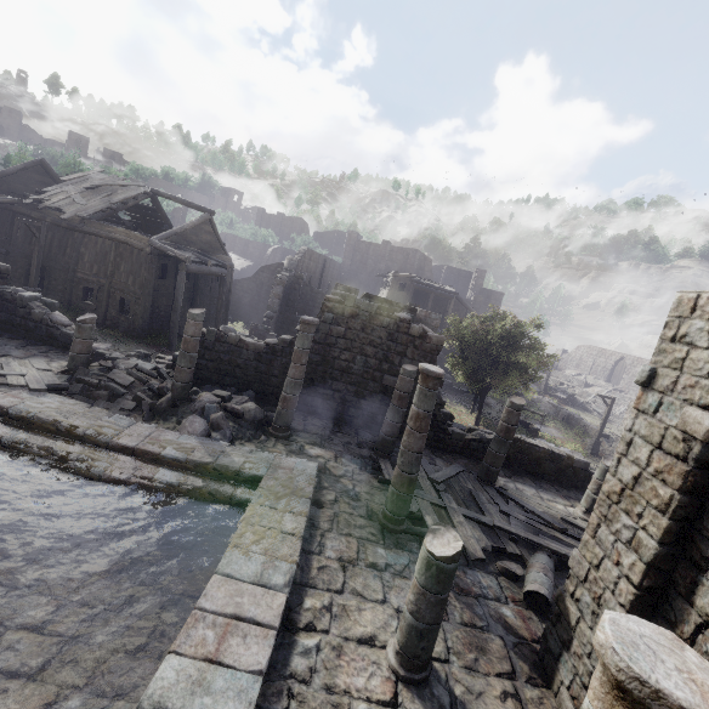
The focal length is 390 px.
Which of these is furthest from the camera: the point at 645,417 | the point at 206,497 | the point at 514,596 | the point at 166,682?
the point at 206,497

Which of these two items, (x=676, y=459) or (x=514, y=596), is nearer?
(x=676, y=459)

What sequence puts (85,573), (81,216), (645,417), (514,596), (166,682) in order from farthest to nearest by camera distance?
1. (81,216)
2. (514,596)
3. (85,573)
4. (645,417)
5. (166,682)

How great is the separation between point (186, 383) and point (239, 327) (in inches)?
950

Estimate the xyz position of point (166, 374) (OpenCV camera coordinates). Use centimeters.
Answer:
(-673, 71, 1396)

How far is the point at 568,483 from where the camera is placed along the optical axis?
15519mm

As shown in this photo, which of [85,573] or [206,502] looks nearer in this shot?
[85,573]

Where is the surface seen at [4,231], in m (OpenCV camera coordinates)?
(-21.16, -7.45, 23.48)

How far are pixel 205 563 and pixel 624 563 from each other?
22.2 feet

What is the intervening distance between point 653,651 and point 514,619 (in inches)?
266

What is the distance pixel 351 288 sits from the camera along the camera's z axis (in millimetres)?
20536

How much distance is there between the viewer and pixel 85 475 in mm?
8883

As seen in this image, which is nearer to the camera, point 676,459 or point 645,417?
point 676,459

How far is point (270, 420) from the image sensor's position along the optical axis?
42.8 ft

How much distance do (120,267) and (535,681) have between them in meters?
25.1

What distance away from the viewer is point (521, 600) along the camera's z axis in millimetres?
8187

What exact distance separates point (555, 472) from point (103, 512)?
50.0 ft

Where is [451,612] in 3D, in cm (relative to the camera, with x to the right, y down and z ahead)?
(180, 481, 730)

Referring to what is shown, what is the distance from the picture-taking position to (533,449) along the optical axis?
15.4 m

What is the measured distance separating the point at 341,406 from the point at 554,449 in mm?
8773

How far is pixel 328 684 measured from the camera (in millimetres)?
5428

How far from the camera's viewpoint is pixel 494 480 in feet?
42.2

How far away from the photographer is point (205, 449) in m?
10.1
